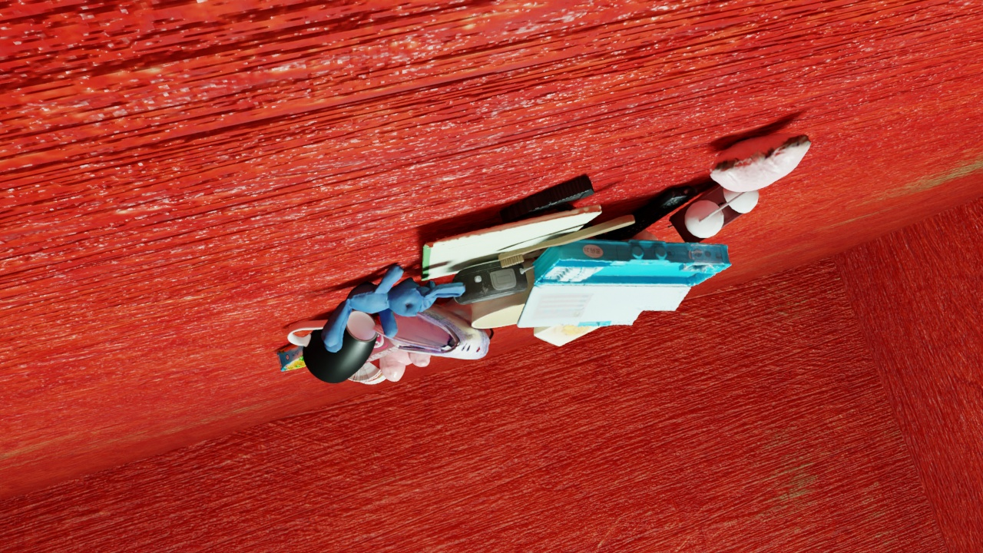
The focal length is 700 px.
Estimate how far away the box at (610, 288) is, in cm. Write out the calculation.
Endpoints: (533, 269), (730, 265)
Actual size ~ 25.1 cm
Apparent size = sqrt((730 - 533)**2 + (269 - 265)**2) = 197 px
Depth = focal length * actual size / apparent size = 700 * 25.1 / 197 = 89.2 cm
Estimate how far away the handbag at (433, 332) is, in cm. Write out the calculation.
Endpoints: (397, 324), (489, 339)
Actual size ~ 13.2 cm
Apparent size = sqrt((489 - 397)**2 + (339 - 324)**2) = 93 px
Depth = focal length * actual size / apparent size = 700 * 13.2 / 93 = 99.4 cm
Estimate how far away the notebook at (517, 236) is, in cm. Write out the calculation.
Endpoints: (422, 259), (598, 215)
Actual size ~ 20.9 cm
Apparent size = sqrt((598 - 422)**2 + (259 - 215)**2) = 181 px
Depth = focal length * actual size / apparent size = 700 * 20.9 / 181 = 80.8 cm
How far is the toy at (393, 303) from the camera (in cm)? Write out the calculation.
Endpoints: (324, 346), (464, 287)
Actual size ~ 18.1 cm
Apparent size = sqrt((464 - 324)**2 + (346 - 287)**2) = 152 px
Depth = focal length * actual size / apparent size = 700 * 18.1 / 152 = 83.4 cm
